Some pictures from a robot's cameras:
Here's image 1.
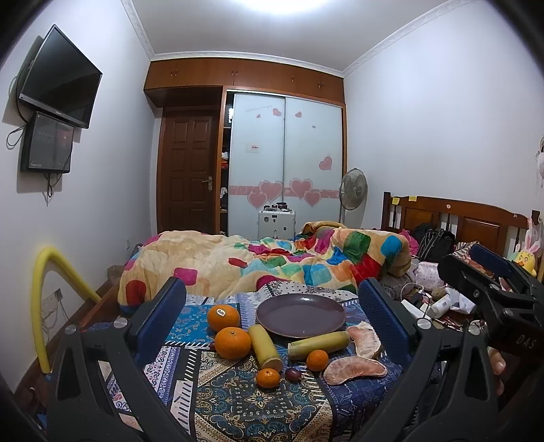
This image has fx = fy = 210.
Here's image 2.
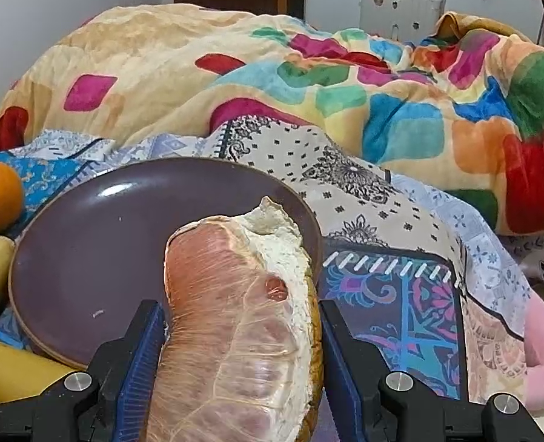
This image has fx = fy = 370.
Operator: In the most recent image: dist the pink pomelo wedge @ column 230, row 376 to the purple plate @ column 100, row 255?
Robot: About 0.17 m.
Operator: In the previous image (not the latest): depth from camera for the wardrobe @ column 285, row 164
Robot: About 2.35 m.
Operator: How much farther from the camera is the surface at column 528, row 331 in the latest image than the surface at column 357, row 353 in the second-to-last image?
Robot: 0.09 m.
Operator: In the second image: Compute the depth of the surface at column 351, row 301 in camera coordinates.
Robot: About 0.21 m.
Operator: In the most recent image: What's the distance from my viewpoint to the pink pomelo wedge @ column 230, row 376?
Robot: About 0.09 m.
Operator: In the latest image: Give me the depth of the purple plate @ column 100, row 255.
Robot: About 0.23 m.
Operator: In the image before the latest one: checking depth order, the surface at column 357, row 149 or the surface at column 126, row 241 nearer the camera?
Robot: The surface at column 126, row 241.
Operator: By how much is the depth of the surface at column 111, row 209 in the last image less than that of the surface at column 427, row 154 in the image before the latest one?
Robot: 0.99 m.
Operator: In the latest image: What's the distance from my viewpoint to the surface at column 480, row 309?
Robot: About 0.36 m.
